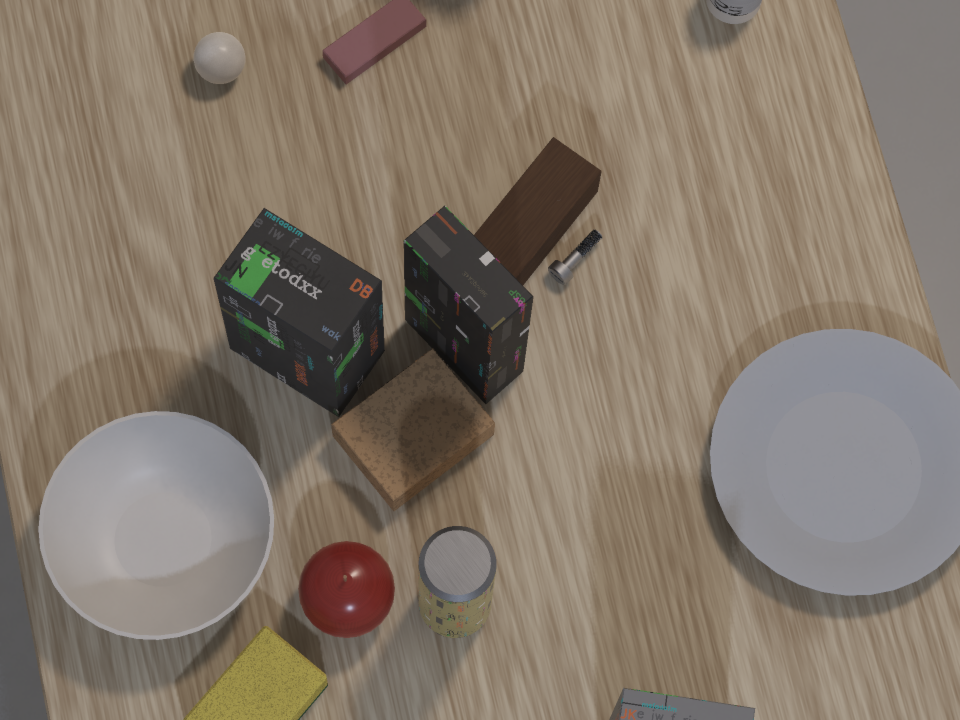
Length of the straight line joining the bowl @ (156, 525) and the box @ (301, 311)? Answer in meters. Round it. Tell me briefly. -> About 0.2 m.
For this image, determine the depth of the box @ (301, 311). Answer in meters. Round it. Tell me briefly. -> The depth is 1.7 m.
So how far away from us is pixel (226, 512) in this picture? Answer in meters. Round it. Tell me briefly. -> 1.8 m, roughly.
